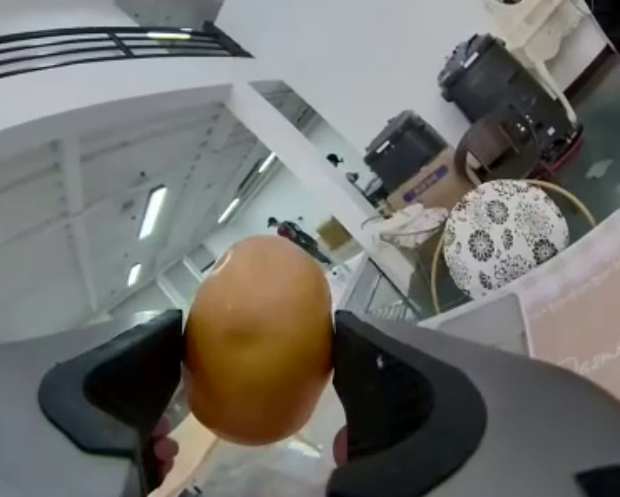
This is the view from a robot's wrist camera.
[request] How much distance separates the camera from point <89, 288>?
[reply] 2.96 meters or so.
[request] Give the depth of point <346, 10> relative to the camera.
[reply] About 1.79 meters.
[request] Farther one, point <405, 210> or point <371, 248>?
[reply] Point <371, 248>, I'd say.
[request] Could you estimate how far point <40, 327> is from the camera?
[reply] It's about 2.77 meters away.
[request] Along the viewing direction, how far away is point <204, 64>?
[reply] About 1.67 meters from the camera.
